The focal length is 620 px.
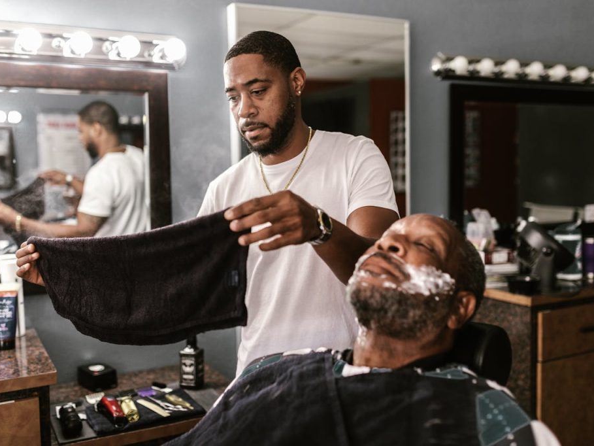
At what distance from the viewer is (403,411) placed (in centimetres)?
125

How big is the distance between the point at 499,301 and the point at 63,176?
6.15 ft

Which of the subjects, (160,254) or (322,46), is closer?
(160,254)

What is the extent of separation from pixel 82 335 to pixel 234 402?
106 centimetres

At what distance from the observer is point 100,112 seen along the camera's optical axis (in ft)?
7.36

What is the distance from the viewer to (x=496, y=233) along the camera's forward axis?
10.3 feet

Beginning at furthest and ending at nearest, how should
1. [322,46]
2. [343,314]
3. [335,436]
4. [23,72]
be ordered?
1. [322,46]
2. [23,72]
3. [343,314]
4. [335,436]

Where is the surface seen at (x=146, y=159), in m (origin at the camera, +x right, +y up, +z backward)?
(-0.57, 0.24, -2.34)

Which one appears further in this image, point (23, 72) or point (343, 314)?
point (23, 72)

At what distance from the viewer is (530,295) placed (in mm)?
2574

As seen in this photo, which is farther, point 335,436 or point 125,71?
point 125,71

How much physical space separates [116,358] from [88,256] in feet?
3.24

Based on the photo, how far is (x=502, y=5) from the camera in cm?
312

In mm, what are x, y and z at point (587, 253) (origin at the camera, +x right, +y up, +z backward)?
(1523, -159, -3214)

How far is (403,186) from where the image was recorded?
2851 millimetres

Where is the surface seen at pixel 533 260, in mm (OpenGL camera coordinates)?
(1110, -176, -2882)

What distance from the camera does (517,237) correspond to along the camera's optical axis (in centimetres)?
304

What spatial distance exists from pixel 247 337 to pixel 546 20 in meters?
2.51

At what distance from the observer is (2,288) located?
6.51ft

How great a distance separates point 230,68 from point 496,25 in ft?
6.33

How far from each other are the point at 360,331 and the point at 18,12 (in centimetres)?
164

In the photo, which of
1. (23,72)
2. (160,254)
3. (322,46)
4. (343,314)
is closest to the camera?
(160,254)

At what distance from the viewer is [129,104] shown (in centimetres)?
230
